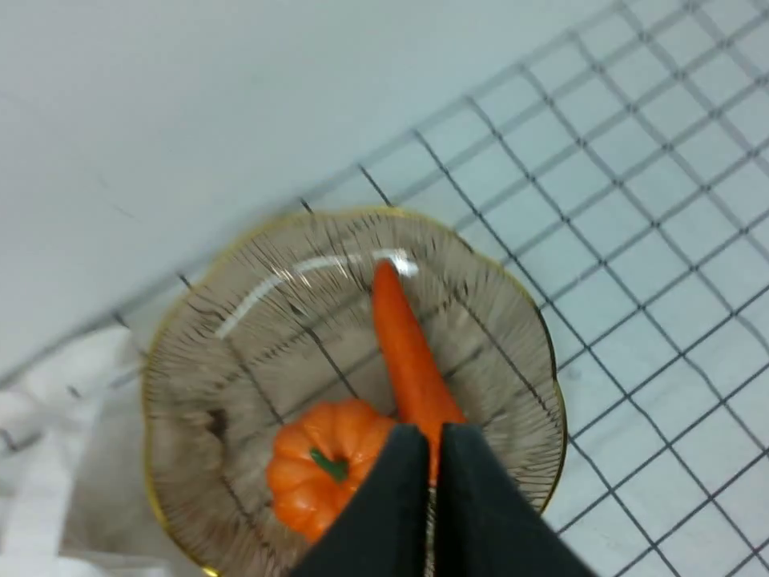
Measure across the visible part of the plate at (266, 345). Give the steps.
True span ≈ 23.7 cm
Edge pixels: (146, 430), (546, 329)
Apparent span = √((546 - 146)² + (430 - 329)²) = 413 px
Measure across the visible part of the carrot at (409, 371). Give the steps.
True span ≈ 2.9 cm
Edge pixels: (390, 381), (434, 361)
Apparent span = √((434 - 390)² + (381 - 361)²) = 48 px
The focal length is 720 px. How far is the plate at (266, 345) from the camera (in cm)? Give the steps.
Distance from the camera = focal length × true span / apparent span = 720 × 23.7 / 413 = 41.3 cm
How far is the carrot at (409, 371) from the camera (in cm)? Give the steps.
Distance from the camera = focal length × true span / apparent span = 720 × 2.9 / 48 = 43.5 cm
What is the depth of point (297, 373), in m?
0.449
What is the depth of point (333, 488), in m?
0.381
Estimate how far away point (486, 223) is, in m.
0.493
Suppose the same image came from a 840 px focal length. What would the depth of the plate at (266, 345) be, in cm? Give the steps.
Distance from the camera = focal length × true span / apparent span = 840 × 23.7 / 413 = 48.2 cm
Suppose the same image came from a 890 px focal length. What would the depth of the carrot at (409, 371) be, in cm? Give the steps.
Distance from the camera = focal length × true span / apparent span = 890 × 2.9 / 48 = 53.8 cm
